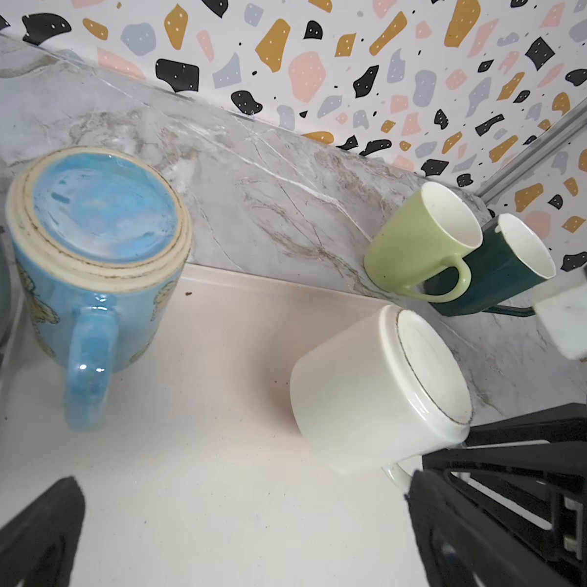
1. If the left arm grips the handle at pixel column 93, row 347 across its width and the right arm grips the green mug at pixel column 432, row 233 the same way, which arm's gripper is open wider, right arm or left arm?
Right arm.
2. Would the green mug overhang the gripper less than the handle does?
No.
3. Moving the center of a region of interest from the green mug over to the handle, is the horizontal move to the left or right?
Left.
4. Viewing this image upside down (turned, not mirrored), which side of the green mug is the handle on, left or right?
Right.
